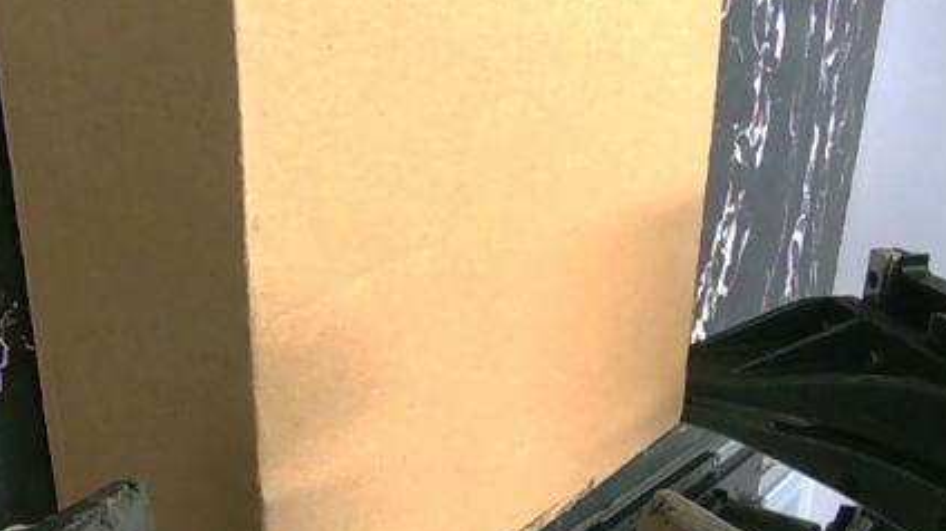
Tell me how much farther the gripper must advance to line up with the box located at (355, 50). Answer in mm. about 52 mm
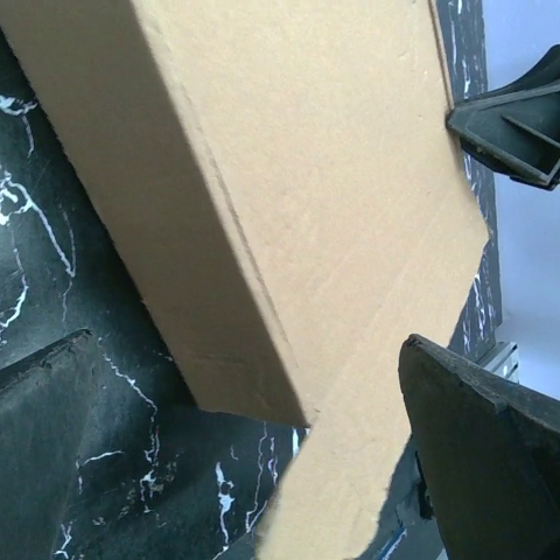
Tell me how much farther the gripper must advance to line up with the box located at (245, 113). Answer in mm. about 69 mm
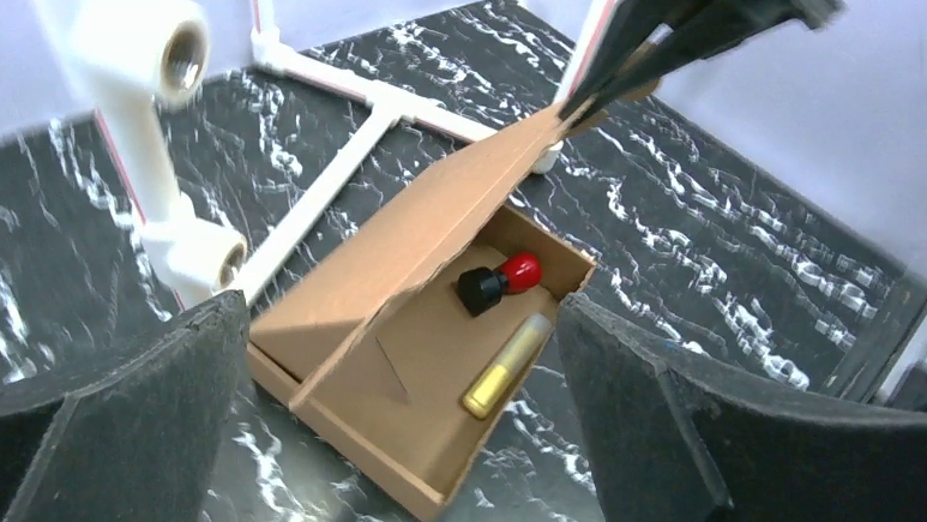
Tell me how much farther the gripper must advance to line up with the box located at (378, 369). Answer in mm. about 117 mm
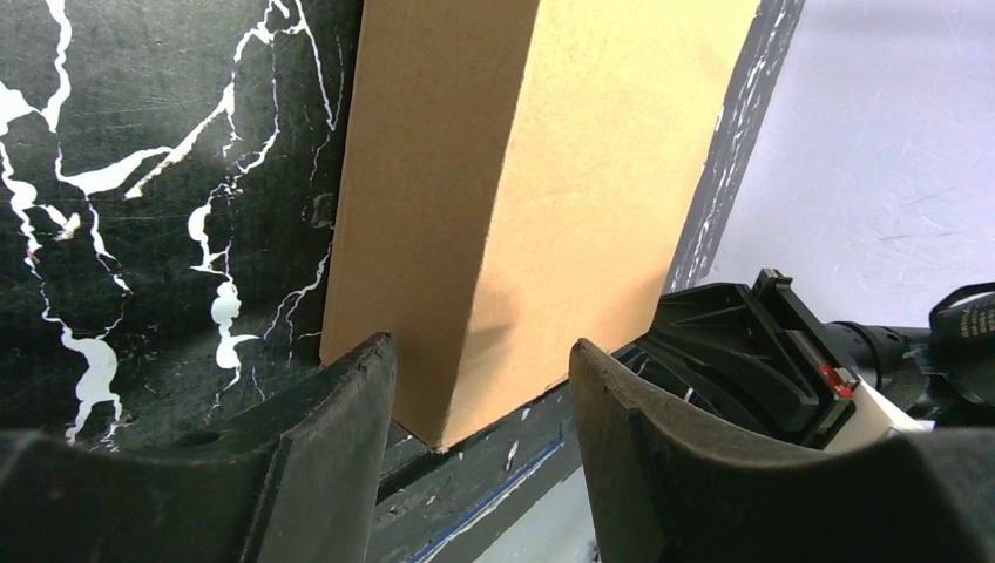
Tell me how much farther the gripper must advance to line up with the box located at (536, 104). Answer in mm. about 35 mm
